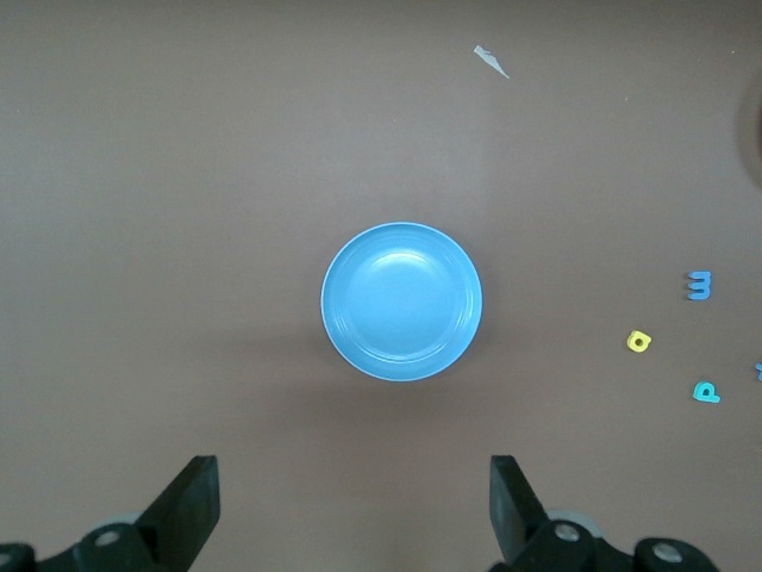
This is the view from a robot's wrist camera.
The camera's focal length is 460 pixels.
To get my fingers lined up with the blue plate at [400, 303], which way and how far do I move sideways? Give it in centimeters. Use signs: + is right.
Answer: 3
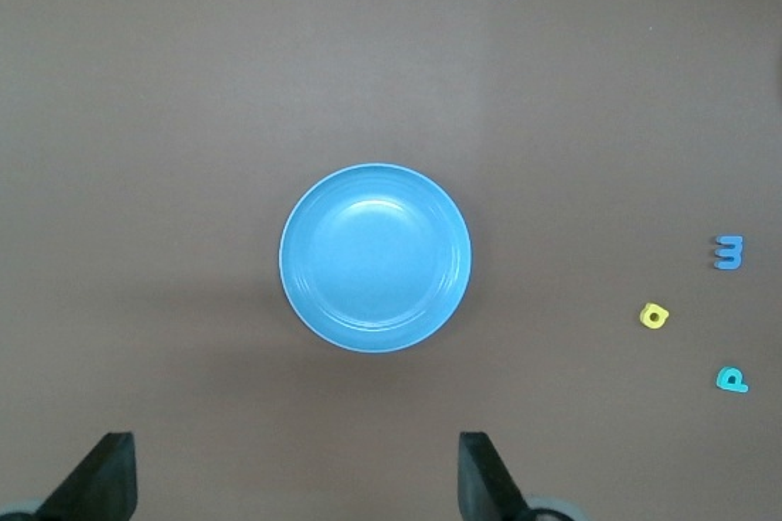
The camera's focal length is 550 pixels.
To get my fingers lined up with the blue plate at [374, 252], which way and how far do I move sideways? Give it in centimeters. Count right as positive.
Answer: 5
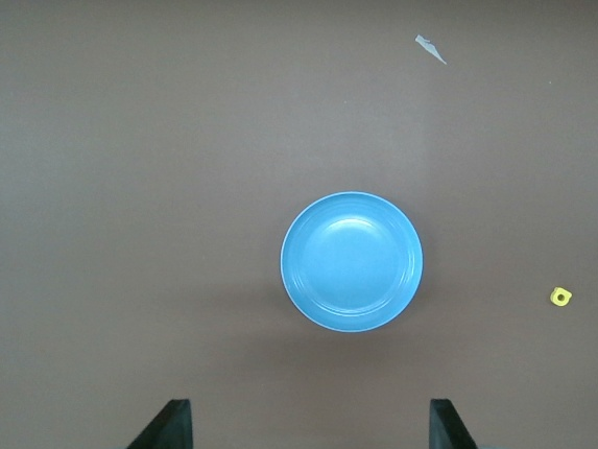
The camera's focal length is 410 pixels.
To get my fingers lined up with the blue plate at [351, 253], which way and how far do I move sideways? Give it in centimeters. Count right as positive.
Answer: 3
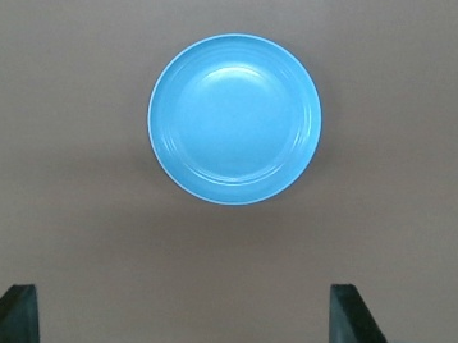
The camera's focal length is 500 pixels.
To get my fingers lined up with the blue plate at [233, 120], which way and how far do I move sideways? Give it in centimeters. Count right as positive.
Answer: 3
